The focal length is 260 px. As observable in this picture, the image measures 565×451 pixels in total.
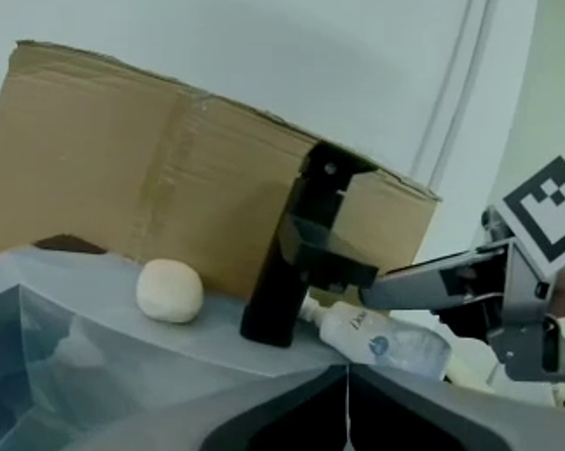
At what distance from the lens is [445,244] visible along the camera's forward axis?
0.308 meters

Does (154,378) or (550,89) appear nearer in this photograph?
(154,378)

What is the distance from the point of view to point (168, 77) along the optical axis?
274mm

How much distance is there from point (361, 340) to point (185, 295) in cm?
15.6

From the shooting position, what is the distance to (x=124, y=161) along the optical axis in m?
0.279

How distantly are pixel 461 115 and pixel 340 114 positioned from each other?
16.9 centimetres

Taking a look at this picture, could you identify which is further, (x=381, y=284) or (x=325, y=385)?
(x=381, y=284)

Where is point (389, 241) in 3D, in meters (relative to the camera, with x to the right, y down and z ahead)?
(0.126, 0.018, 0.293)

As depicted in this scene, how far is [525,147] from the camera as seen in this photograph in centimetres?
52.4

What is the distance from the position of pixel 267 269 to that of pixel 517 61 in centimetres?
48.3

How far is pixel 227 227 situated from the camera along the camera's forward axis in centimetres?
28.7

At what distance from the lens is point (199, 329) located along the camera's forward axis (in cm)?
21.4

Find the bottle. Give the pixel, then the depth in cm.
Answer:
(382,342), 20.2 cm

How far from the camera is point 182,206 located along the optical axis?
284 mm

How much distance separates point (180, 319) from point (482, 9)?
1.949 ft

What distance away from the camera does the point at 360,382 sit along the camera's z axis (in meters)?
0.087

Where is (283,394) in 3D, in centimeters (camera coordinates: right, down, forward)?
(-0.2, 5.4, 7.7)

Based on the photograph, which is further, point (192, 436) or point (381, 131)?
point (381, 131)
